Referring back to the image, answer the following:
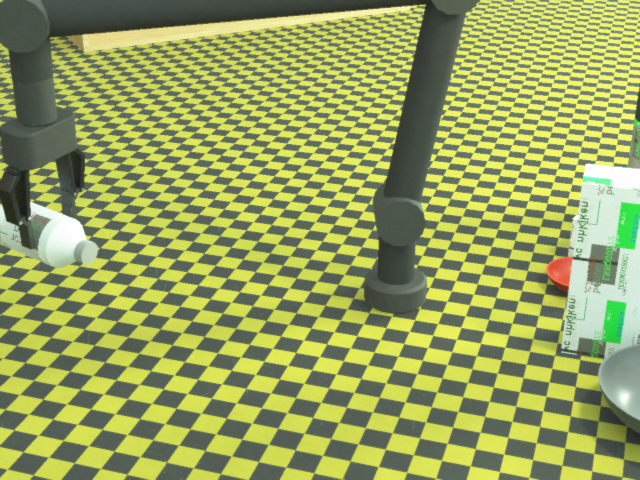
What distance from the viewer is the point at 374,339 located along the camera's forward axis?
4.348ft

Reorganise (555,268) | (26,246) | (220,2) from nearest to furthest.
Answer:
(220,2)
(26,246)
(555,268)

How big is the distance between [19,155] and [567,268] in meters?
0.752

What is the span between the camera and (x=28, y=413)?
1181 mm

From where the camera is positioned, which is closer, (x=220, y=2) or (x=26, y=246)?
(x=220, y=2)

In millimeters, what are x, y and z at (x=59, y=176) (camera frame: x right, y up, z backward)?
(-337, 82, -1362)

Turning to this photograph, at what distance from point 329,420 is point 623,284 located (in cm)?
38.2

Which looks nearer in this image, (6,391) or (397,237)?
(6,391)

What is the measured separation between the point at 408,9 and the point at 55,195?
4.614 feet

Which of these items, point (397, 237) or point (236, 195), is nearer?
point (397, 237)

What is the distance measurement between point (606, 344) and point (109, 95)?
1267 millimetres

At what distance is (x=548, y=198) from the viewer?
1.719m

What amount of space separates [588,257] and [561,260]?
0.789 feet

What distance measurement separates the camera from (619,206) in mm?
1197

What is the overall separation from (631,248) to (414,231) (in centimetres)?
26.9

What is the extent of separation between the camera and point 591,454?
112.0 cm

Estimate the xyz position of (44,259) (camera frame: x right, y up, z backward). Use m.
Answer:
(-0.351, -0.025, -1.343)

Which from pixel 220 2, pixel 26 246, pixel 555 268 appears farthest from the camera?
pixel 555 268

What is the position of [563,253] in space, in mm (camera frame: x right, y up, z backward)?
(357, -20, -1542)

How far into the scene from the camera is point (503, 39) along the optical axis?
257.4 cm

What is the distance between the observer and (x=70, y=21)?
120.1cm

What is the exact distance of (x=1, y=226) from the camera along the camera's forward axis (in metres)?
1.364

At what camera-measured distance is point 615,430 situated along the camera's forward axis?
3.799 ft
